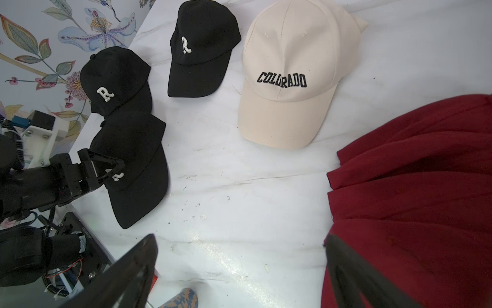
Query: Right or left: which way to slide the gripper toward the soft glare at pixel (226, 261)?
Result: left
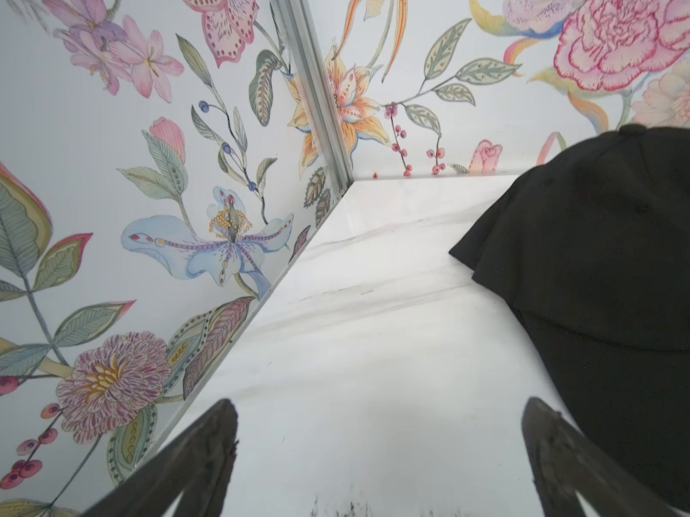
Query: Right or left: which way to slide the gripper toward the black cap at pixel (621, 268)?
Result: right
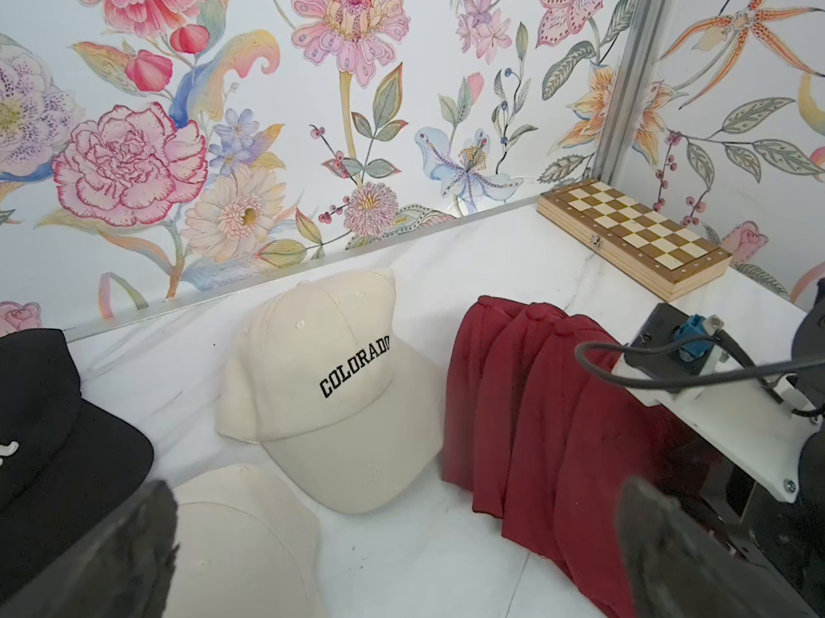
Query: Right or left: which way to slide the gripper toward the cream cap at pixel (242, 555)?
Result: left
